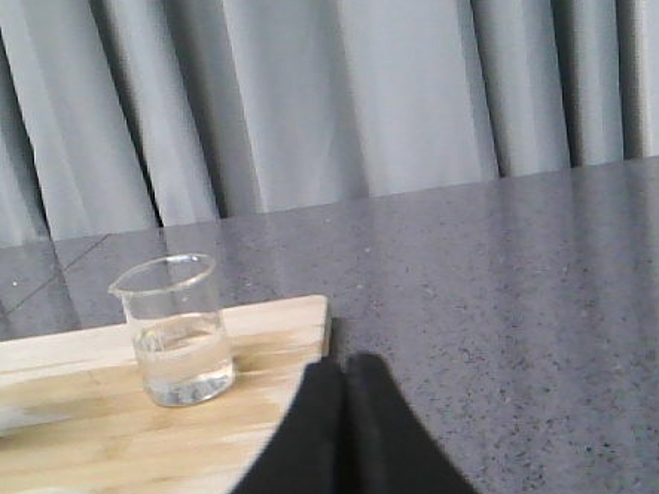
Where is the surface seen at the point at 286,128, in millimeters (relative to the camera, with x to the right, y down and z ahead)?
(-44, -121, 741)

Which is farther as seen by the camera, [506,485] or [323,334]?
[323,334]

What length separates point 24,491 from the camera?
308 millimetres

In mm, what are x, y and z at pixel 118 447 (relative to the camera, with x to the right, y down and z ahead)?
(-93, 88, 330)

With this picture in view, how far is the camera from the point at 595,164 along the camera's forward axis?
2.374ft

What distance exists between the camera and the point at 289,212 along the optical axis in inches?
29.83

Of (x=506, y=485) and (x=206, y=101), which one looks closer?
(x=506, y=485)

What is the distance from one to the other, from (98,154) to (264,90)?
19.0cm

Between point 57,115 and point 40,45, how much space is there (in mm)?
70

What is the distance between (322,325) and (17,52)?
50.5cm

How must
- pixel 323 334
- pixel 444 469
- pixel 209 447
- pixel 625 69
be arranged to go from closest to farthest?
pixel 444 469, pixel 209 447, pixel 323 334, pixel 625 69

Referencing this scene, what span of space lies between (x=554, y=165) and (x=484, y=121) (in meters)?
0.086

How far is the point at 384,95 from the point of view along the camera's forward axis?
0.737 meters

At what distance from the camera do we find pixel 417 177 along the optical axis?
0.755m

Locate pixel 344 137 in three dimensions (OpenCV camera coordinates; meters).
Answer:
(0.016, -0.115, 0.758)

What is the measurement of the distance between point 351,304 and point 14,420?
210 millimetres

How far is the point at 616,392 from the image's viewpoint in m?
0.332

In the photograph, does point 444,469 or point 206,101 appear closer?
point 444,469

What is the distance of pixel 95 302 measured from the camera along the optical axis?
0.586 meters

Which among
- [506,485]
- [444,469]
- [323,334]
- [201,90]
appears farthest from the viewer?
[201,90]

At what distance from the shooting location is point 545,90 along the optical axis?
2.330 ft

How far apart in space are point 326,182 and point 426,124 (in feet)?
0.393

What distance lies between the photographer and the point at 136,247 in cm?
72.4
